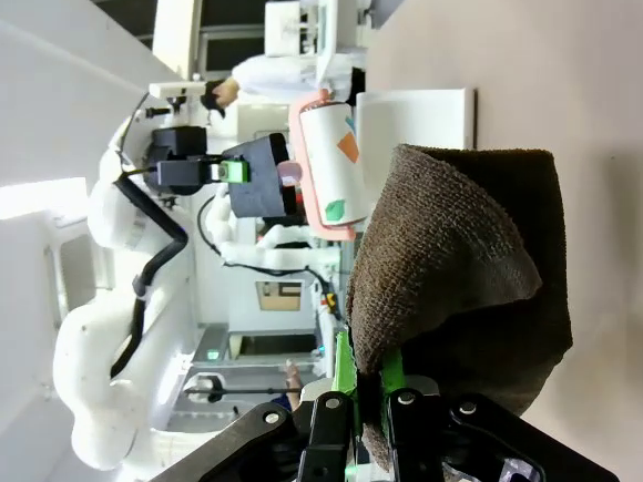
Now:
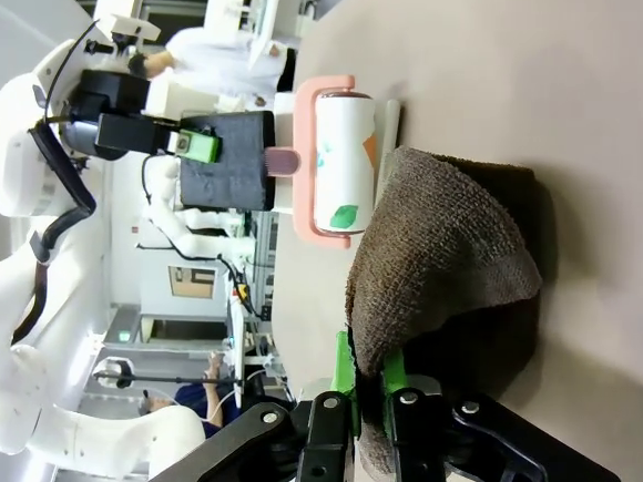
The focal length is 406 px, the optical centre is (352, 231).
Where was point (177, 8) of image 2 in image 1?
[236, 32]
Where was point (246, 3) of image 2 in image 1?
[303, 20]
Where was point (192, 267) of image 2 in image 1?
[279, 281]
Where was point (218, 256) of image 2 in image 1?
[306, 267]
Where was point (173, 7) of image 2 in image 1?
[231, 31]
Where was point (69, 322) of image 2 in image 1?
[156, 345]
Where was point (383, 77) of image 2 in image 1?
[449, 72]
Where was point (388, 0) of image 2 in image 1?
[443, 0]
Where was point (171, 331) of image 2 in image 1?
[260, 347]
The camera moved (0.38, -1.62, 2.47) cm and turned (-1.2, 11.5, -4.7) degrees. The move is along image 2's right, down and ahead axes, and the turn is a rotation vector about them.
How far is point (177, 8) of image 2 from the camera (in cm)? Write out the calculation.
Match in image 1: (236, 32)
Lens distortion: too large to triangulate
Estimated depth ≈ 492.0 cm
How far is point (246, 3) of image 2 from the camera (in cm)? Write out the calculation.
Match in image 1: (303, 20)
Lens distortion: too large to triangulate
Estimated depth ≈ 419.3 cm
